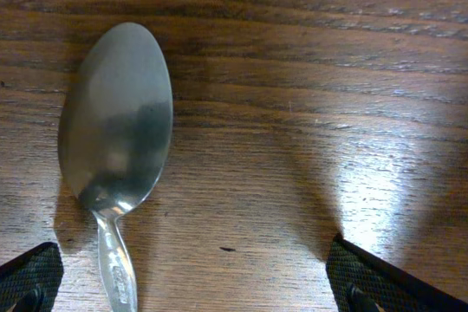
Q1. How far apart are the fingertips and the metal spoon seen at (115, 124)? Tell me briefly.
A1. 5.3cm from the fingertips.

